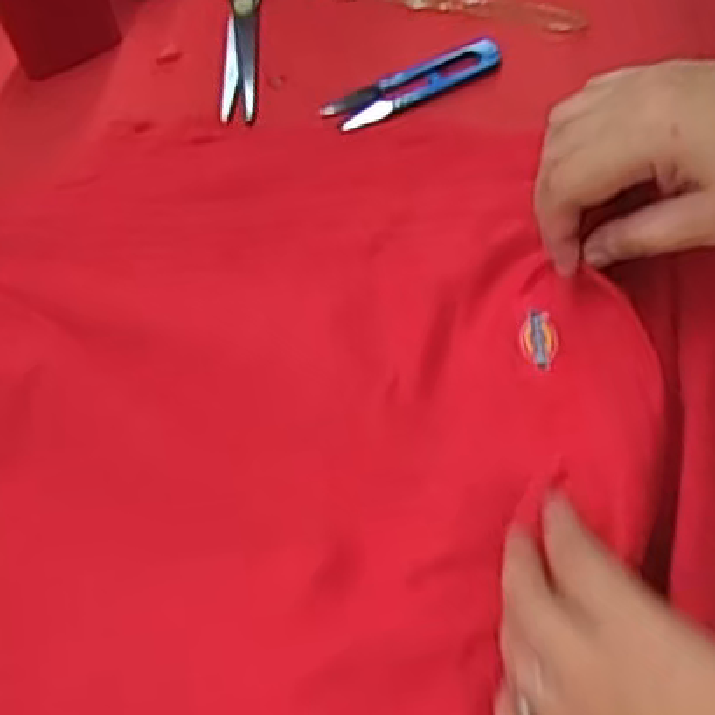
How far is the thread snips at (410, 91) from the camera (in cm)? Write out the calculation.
Edge pixels: (325, 118), (498, 46)
True span ~ 10.5 cm
Span in pixels = sqrt((498 - 325)**2 + (118 - 46)**2) = 187 px
Focal length ~ 1120 px
Depth = focal length * true span / span in pixels = 1120 * 10.5 / 187 = 62.9 cm
